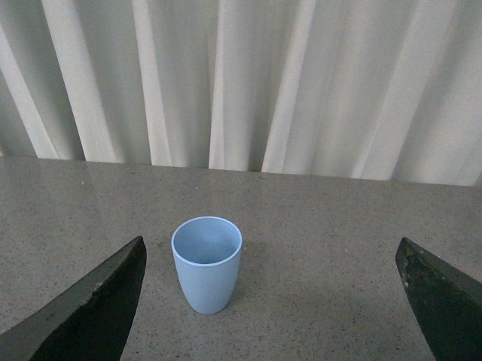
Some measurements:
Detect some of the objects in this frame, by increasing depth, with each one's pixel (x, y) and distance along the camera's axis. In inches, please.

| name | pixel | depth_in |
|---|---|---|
| light blue cup | [206, 250] | 15.4 |
| white curtain | [380, 89] | 22.4 |

